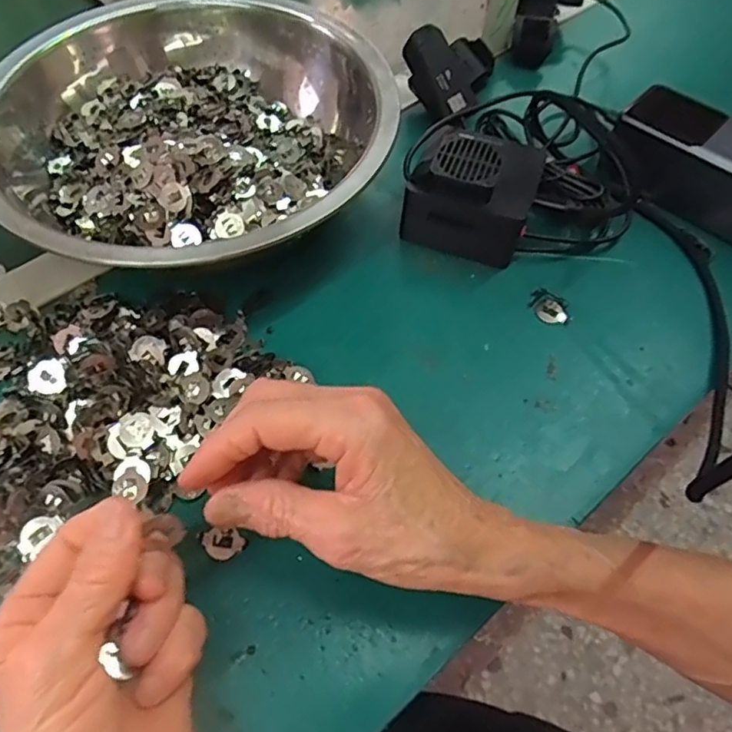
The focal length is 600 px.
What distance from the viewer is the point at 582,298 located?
0.383m

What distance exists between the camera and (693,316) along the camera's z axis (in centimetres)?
37.6

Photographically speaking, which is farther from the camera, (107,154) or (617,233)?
(617,233)

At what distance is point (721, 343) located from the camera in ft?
1.188

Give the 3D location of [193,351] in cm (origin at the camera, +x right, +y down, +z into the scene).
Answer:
(-9.8, -0.8, 33.6)

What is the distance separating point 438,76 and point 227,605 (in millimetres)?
383

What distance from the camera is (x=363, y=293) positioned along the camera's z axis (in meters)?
0.376

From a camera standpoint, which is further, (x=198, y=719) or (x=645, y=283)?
(x=645, y=283)

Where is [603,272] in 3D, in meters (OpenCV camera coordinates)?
(0.155, -0.062, 0.399)

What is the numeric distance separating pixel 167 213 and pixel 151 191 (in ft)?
0.058

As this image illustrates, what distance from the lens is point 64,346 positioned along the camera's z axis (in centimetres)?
33.5

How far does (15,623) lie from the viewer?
0.706 ft

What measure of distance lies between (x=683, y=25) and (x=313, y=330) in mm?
565

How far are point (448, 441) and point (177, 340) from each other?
0.533 feet

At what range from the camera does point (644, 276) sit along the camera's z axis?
1.300 feet

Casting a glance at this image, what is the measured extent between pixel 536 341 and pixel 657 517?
904 millimetres

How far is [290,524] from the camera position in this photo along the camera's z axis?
0.770ft

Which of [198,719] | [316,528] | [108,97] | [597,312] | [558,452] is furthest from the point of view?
[108,97]

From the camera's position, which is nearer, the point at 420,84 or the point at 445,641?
the point at 445,641

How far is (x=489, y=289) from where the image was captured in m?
0.386

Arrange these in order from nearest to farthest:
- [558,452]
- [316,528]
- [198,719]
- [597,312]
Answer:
[316,528] < [198,719] < [558,452] < [597,312]

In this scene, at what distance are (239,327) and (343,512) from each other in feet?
0.539

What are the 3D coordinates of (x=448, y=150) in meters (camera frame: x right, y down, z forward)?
(0.051, -0.134, 0.367)
